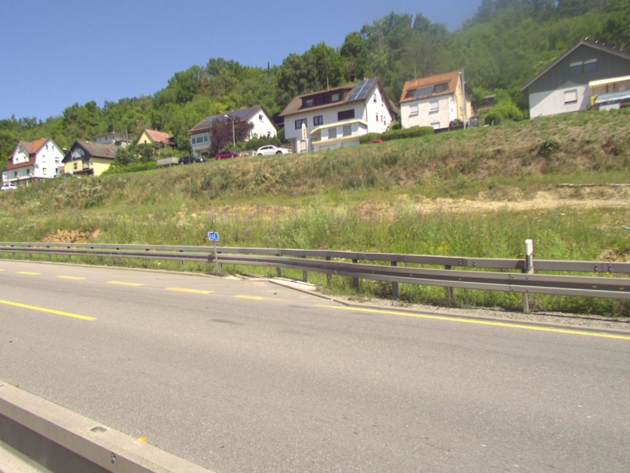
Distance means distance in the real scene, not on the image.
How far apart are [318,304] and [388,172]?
34192 mm

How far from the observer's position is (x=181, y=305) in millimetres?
9809

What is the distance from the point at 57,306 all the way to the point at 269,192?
37.4 m

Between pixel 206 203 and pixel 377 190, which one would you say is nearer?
pixel 377 190

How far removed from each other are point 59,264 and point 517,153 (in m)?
32.4

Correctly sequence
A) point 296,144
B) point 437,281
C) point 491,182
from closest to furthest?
point 437,281
point 491,182
point 296,144

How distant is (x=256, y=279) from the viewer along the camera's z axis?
1609 cm

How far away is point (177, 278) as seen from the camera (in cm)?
1615

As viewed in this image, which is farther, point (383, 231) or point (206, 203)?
point (206, 203)

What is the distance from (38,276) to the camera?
655 inches

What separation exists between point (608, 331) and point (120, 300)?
28.7ft

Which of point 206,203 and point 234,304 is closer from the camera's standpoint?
point 234,304

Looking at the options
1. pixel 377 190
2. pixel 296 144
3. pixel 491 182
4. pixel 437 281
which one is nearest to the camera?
pixel 437 281

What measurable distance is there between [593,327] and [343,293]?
4.90 m

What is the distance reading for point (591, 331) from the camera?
7644mm

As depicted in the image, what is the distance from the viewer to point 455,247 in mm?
14612

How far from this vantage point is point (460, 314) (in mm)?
8818

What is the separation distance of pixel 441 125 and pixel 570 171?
27477 mm

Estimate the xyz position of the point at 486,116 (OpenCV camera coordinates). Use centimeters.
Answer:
(2079, -1433, 6523)

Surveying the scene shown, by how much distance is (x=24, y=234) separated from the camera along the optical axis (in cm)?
3420

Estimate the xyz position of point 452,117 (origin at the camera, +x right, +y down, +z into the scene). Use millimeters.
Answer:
(16355, -13949, 63588)

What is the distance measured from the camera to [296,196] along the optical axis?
44.5 m

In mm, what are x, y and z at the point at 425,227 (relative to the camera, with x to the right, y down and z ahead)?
(3713, -309, 17941)
